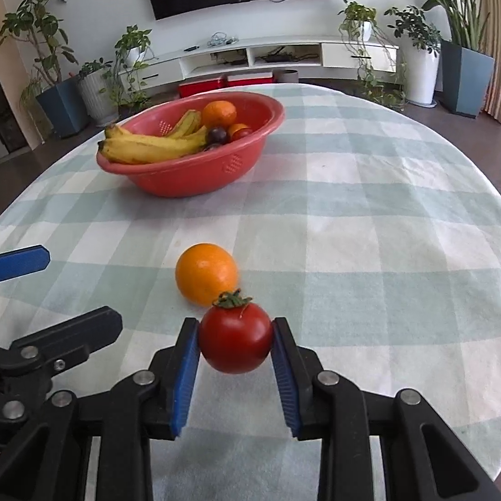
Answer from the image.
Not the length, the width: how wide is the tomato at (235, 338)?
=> approx. 3.0 centimetres
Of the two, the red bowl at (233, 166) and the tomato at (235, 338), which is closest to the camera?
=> the tomato
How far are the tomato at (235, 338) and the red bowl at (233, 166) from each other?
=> approx. 16.8 centimetres
